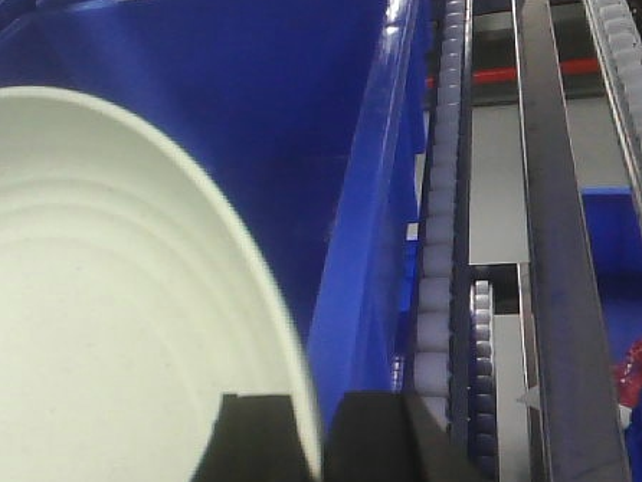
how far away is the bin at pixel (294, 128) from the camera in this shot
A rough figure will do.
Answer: 662 mm.
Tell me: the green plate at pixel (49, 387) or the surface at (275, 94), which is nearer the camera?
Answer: The green plate at pixel (49, 387).
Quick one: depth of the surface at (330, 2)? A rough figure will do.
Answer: 577 mm.
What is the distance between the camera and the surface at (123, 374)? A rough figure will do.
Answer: 178 mm.
